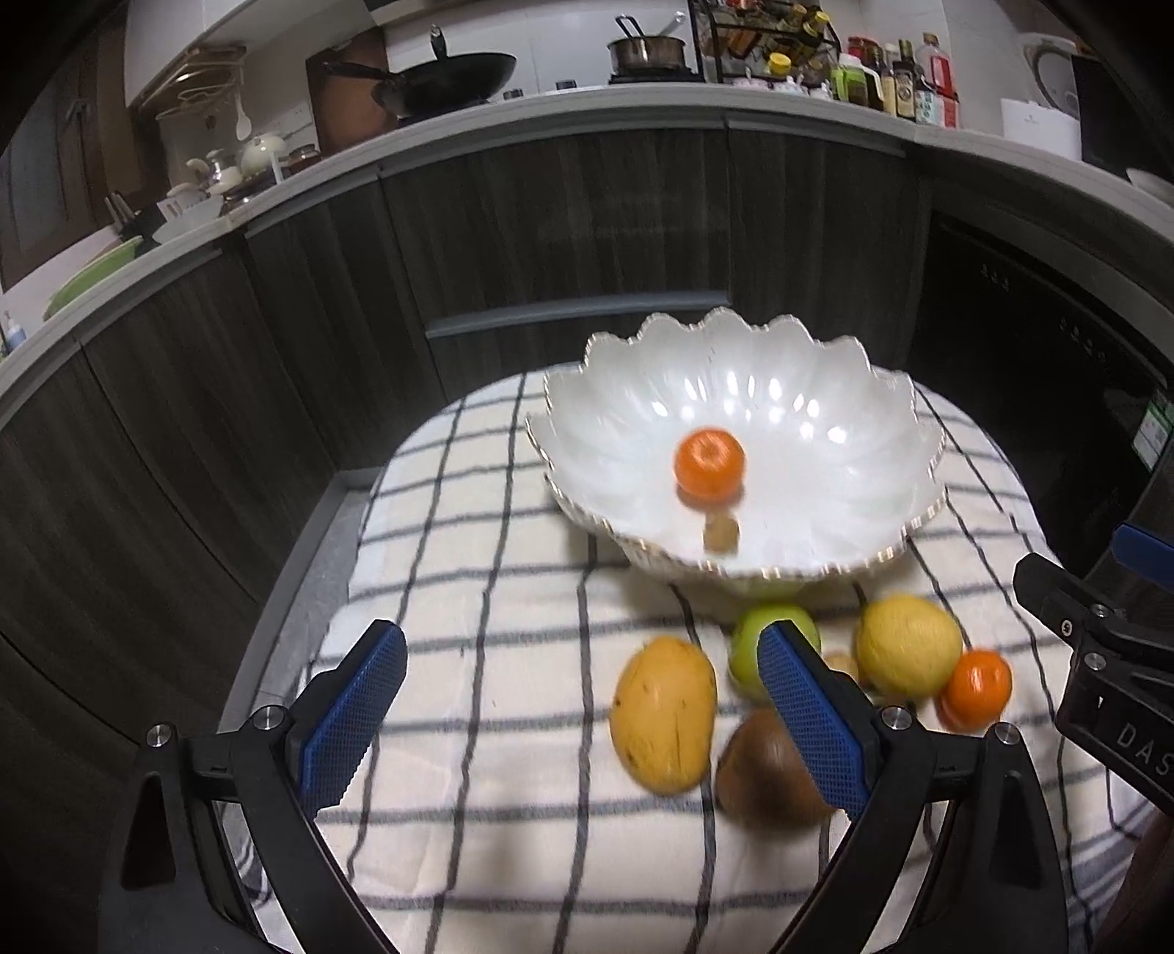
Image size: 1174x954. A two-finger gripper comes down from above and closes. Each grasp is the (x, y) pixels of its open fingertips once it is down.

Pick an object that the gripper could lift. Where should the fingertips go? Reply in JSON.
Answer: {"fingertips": [[593, 707], [734, 728]]}

